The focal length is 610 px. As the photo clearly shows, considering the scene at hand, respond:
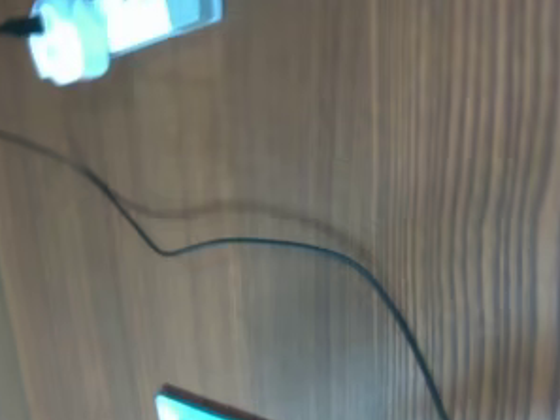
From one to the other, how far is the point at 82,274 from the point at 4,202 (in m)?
0.14

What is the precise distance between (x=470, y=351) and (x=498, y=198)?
0.10m

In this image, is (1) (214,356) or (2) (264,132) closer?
(2) (264,132)

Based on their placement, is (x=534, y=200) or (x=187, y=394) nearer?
(x=534, y=200)

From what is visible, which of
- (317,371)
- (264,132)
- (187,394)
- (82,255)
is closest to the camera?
(264,132)

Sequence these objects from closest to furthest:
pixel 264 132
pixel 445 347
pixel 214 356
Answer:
pixel 445 347 → pixel 264 132 → pixel 214 356

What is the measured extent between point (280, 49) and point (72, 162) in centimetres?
27.4

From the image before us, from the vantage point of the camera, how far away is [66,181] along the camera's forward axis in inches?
23.67

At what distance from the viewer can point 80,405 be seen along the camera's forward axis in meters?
0.71

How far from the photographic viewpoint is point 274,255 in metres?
0.46

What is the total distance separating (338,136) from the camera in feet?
1.30

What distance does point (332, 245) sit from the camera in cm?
42.6

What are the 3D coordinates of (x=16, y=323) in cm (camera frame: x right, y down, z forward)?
(-32.3, 13.8, 75.2)

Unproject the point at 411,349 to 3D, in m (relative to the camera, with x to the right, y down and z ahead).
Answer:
(0.088, 0.093, 0.408)

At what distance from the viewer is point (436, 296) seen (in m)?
0.39

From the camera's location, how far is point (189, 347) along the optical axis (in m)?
0.55

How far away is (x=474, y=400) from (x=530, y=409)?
0.116ft

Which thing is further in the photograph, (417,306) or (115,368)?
(115,368)

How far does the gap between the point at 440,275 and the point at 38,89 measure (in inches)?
16.60

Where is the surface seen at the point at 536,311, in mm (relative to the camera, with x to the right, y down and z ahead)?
(147, 58, 351)

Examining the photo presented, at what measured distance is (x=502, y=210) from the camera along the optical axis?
13.64 inches

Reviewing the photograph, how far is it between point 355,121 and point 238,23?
0.11 meters

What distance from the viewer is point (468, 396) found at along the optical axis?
0.39m
